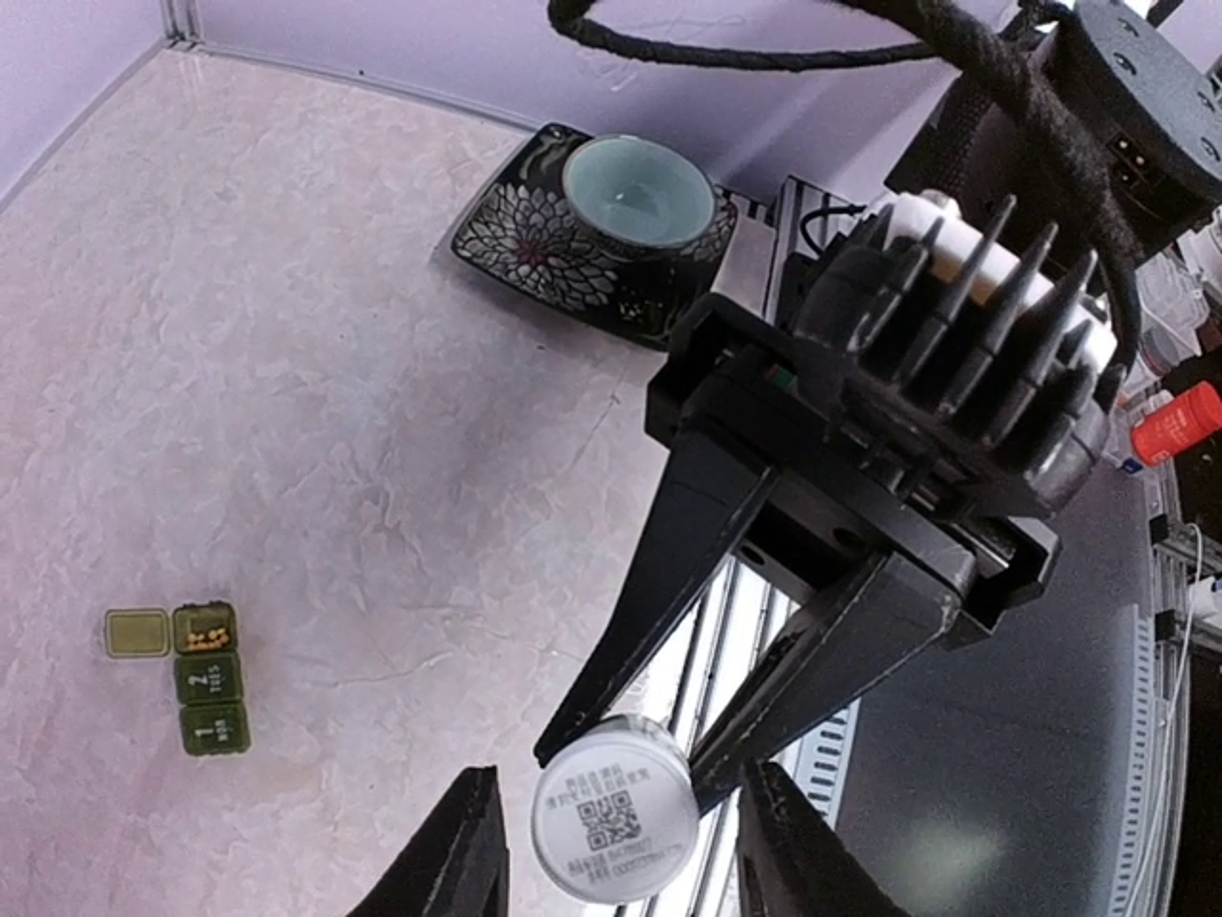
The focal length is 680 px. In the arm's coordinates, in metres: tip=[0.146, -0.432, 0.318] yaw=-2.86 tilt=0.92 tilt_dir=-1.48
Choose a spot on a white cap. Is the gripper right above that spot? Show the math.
White cap: pixel (613, 816)
Spot straight below the gripper: (621, 793)
Offset right in the picture ≈ -0.001 m
Offset up in the picture ≈ -0.004 m
Picture right, in the arm's axes = (cos(yaw), sin(yaw)) = (cos(-2.86), sin(-2.86)) = (-0.961, -0.278)
Picture up, in the arm's axes = (-sin(yaw), cos(yaw)) = (0.278, -0.961)
Move = offset right · picture right + offset up · picture up = -0.001 · (-0.961, -0.278) + (-0.004) · (0.278, -0.961) = (0.000, 0.004) m
Target = tip + move = (0.146, -0.432) + (0.000, 0.004) = (0.146, -0.428) m
Distance to move = √(0.000² + 0.004²) = 0.004 m
Lined up (within 0.02 m)? 0.004 < 0.02, so yes
